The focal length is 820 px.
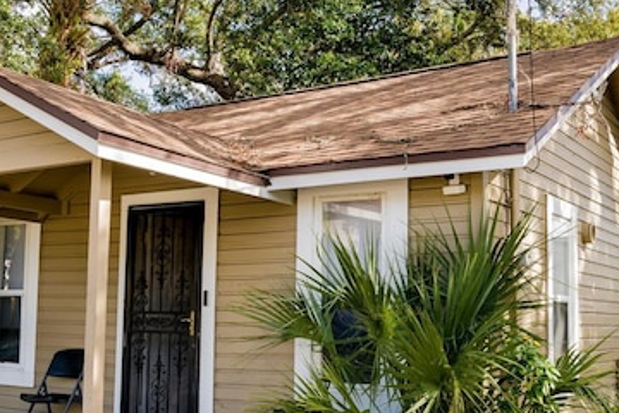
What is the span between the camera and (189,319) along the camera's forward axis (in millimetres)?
7604

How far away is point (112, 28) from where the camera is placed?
64.1 feet

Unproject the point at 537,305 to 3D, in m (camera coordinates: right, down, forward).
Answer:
(1.54, 0.67, 5.50)

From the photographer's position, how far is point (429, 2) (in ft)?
67.1

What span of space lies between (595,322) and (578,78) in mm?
2693

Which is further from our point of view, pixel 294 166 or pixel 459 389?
pixel 294 166

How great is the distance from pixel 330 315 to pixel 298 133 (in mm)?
2740

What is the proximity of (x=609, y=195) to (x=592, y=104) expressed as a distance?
1260 millimetres

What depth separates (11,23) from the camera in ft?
48.1

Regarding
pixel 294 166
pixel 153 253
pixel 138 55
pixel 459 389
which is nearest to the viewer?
pixel 459 389

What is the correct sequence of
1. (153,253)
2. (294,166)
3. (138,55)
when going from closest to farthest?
(294,166) → (153,253) → (138,55)

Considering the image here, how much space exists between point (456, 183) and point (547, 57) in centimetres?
353

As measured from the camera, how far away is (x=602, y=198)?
30.4ft

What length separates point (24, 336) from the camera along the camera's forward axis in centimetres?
867

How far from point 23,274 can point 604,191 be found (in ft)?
21.5

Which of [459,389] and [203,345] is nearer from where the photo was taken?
[459,389]

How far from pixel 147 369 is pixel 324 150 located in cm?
277

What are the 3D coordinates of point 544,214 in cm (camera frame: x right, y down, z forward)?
(210, 7, 736)

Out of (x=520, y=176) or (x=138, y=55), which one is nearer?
(x=520, y=176)

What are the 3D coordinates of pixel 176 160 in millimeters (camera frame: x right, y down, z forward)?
(-972, -329, 5989)

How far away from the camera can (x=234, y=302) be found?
7229mm

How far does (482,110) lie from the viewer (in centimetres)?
733

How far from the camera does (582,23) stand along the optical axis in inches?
815
